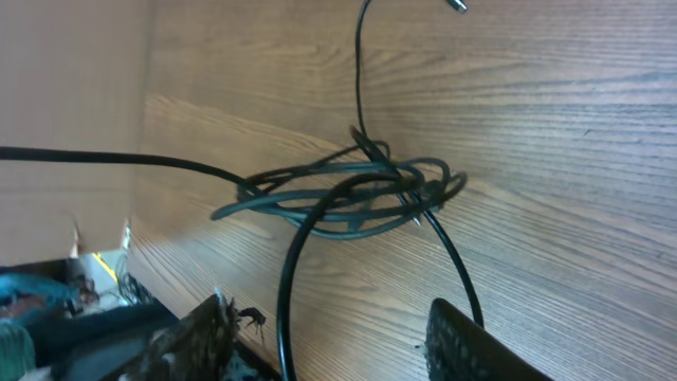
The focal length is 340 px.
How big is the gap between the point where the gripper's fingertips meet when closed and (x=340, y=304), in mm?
384

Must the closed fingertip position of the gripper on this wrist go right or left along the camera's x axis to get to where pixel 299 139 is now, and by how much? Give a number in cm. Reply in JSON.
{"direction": "left", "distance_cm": 5.1}

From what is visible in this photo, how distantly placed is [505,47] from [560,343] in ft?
0.94

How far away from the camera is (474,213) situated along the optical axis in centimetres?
35.7

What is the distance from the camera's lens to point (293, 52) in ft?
1.64

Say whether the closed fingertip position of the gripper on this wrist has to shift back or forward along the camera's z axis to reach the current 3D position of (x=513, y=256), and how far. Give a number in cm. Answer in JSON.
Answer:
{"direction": "forward", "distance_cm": 24.2}

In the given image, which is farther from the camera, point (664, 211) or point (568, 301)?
point (568, 301)

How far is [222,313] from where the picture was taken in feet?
0.30

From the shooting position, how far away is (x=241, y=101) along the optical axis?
568mm

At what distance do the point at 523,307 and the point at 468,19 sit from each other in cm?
29.7

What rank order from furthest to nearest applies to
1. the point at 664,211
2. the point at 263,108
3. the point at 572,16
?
the point at 263,108 → the point at 572,16 → the point at 664,211

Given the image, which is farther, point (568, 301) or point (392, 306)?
point (392, 306)

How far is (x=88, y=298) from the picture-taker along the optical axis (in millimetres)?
3002

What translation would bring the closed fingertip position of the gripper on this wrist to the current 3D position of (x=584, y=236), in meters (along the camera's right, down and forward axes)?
(0.222, 0.008, 0.208)

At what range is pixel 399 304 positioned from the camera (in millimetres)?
409

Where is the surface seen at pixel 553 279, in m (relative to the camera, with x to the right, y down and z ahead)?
(0.203, 0.085, 0.317)

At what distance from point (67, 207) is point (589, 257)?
34.84 inches

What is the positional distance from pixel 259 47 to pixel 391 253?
0.38m

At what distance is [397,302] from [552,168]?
0.726ft

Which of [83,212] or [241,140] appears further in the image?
[83,212]

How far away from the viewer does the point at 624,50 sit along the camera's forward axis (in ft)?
0.94

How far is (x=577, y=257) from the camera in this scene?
0.31m

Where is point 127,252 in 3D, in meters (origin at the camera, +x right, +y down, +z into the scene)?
(-0.502, 0.154, 0.822)

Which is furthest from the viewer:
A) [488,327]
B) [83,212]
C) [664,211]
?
[83,212]

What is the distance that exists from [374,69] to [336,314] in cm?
32.3

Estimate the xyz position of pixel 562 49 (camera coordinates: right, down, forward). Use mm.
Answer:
(207, -127, 310)

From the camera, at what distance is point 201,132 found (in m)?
0.64
